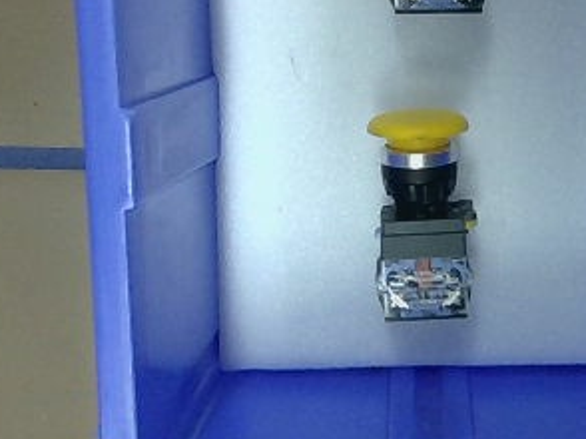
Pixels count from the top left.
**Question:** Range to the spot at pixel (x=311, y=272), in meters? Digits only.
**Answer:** 0.385

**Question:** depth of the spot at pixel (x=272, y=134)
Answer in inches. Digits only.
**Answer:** 14.8

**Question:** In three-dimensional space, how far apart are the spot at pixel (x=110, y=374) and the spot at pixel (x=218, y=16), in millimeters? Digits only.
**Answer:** 149

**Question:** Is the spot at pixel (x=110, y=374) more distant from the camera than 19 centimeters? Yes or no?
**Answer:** yes

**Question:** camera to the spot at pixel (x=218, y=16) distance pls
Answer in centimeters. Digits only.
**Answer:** 36.7

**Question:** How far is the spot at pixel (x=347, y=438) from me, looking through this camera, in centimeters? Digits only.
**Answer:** 34.4

